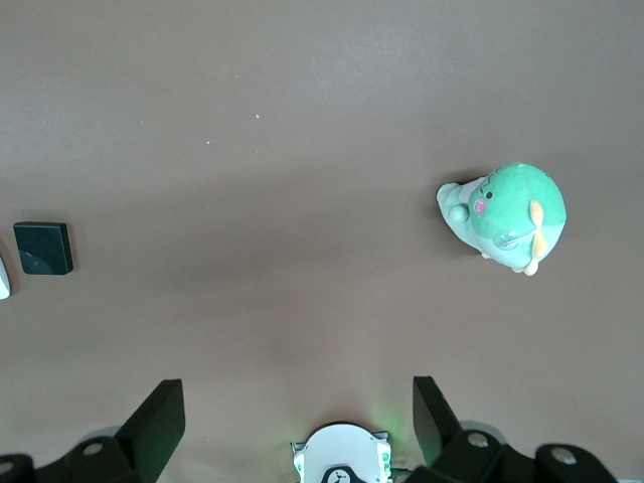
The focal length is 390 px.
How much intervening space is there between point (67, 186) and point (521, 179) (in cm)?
63.3

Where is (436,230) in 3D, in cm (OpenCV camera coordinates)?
(17.5, -1.9, 61.1)

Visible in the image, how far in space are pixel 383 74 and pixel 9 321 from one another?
739 millimetres

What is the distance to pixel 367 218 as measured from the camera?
60.5cm

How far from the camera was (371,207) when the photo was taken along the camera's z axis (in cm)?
59.9

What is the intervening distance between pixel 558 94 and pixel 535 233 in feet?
0.835

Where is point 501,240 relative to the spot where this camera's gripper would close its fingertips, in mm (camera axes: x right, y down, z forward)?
(212, -62, 278)

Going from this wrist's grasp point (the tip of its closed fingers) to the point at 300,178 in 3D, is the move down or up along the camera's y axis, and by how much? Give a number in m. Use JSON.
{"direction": "up", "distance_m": 0.157}

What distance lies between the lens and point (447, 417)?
0.117 meters

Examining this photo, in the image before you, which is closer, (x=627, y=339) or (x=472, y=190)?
(x=472, y=190)

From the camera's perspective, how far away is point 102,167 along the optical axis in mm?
582

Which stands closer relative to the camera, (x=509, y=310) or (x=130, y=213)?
(x=130, y=213)

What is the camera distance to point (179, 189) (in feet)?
1.943

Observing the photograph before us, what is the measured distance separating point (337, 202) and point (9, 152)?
49.6 cm

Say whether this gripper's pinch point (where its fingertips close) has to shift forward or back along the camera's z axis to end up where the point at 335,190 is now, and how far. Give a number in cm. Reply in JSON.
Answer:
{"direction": "forward", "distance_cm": 42.8}

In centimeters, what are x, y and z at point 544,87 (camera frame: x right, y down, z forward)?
(31.0, -22.0, 54.3)

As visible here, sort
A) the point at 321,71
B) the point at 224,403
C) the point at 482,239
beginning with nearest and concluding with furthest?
the point at 482,239
the point at 321,71
the point at 224,403

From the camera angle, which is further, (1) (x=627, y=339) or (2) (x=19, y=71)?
(1) (x=627, y=339)

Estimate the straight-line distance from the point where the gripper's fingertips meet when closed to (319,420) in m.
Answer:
0.629

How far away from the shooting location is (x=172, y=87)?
545mm

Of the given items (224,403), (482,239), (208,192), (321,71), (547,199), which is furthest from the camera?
(224,403)

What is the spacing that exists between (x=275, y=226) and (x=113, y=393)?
0.449 metres

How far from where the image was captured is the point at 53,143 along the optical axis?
0.571 meters

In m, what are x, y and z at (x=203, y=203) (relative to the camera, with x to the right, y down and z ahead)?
(-0.186, -0.061, 0.599)

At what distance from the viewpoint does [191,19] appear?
0.518m

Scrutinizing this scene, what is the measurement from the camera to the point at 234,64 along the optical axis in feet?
1.758

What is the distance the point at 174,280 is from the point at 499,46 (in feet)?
1.961
